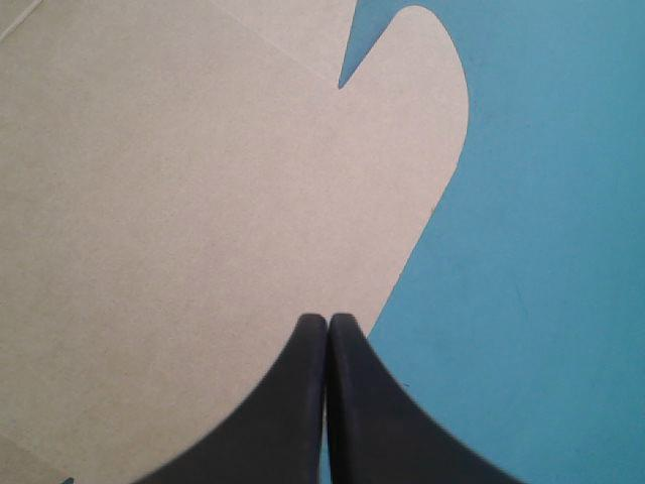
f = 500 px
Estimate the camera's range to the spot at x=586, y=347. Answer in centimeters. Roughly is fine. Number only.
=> 35
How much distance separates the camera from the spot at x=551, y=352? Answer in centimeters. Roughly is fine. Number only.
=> 34
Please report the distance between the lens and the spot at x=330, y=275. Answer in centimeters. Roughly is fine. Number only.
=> 31
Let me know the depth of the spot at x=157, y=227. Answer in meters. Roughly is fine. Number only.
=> 0.29
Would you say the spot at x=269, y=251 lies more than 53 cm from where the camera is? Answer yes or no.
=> no
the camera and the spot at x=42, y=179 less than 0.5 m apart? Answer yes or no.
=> yes
